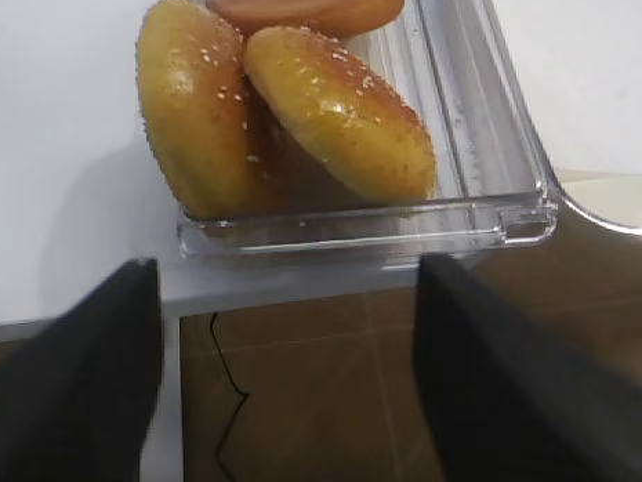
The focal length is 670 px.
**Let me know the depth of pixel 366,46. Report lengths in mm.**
Approx. 327mm

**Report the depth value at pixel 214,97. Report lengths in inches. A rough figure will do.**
Approx. 9in

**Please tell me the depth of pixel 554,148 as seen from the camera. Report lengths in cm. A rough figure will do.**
Approx. 31cm

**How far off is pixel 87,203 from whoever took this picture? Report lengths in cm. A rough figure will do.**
Approx. 29cm

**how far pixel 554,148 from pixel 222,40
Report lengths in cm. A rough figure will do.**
Approx. 16cm

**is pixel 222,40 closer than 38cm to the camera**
Yes

